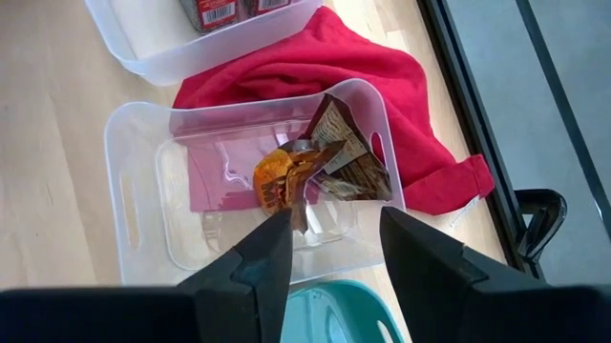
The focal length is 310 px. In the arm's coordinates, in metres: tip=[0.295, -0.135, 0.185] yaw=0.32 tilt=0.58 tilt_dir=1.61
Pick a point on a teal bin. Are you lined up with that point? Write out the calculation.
Teal bin: pixel (338, 313)
Where the gripper would land: (279, 228)
Error right in the picture ≈ 0.055 m
Error up in the picture ≈ -0.078 m
Picture right, in the arm's axes = (cos(yaw), sin(yaw)) = (cos(0.32), sin(0.32)) = (0.949, 0.315)
Picture up, in the arm's axes = (-sin(yaw), cos(yaw)) = (-0.315, 0.949)
Move = error right * picture right + error up * picture up = 0.055 * (0.949, 0.315) + (-0.078) * (-0.315, 0.949) = (0.077, -0.057) m
Goal = tip + move = (0.295, -0.135) + (0.077, -0.057) = (0.372, -0.192) m
Distance to move = sqrt(0.077^2 + (-0.057)^2) = 0.096 m
Lined up (within 0.02 m)? 0.096 >= 0.02, so no
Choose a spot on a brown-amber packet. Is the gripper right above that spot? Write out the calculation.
Brown-amber packet: pixel (353, 177)
Where the gripper would land: (279, 228)
Error right in the picture ≈ 0.045 m
Error up in the picture ≈ 0.036 m
Picture right, in the arm's axes = (cos(yaw), sin(yaw)) = (cos(0.32), sin(0.32)) = (0.949, 0.315)
Picture up, in the arm's axes = (-sin(yaw), cos(yaw)) = (-0.315, 0.949)
Move = error right * picture right + error up * picture up = 0.045 * (0.949, 0.315) + 0.036 * (-0.315, 0.949) = (0.031, 0.048) m
Goal = tip + move = (0.295, -0.135) + (0.031, 0.048) = (0.326, -0.087) m
Distance to move = sqrt(0.031^2 + 0.048^2) = 0.057 m
Lined up (within 0.02 m)? 0.057 >= 0.02, so no
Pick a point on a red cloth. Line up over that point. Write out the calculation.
Red cloth: pixel (326, 56)
Where the gripper would land: (279, 228)
Error right in the picture ≈ 0.031 m
Error up in the picture ≈ 0.146 m
Picture right, in the arm's axes = (cos(yaw), sin(yaw)) = (cos(0.32), sin(0.32)) = (0.949, 0.315)
Picture up, in the arm's axes = (-sin(yaw), cos(yaw)) = (-0.315, 0.949)
Move = error right * picture right + error up * picture up = 0.031 * (0.949, 0.315) + 0.146 * (-0.315, 0.949) = (-0.017, 0.148) m
Goal = tip + move = (0.295, -0.135) + (-0.017, 0.148) = (0.278, 0.013) m
Distance to move = sqrt((-0.017)^2 + 0.148^2) = 0.149 m
Lined up before the move (within 0.02 m)? 0.149 >= 0.02, so no
